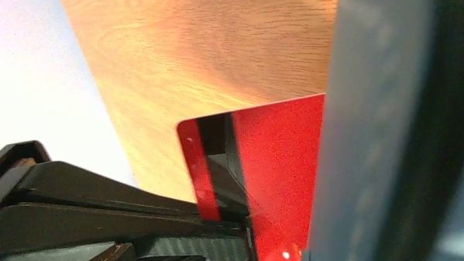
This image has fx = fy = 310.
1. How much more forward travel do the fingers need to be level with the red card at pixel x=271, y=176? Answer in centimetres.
1.6 cm
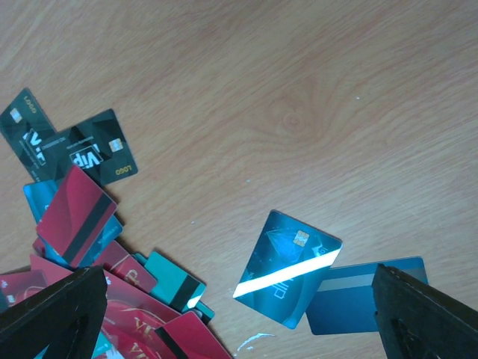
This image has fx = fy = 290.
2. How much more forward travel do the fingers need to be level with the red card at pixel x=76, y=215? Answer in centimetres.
14.2 cm
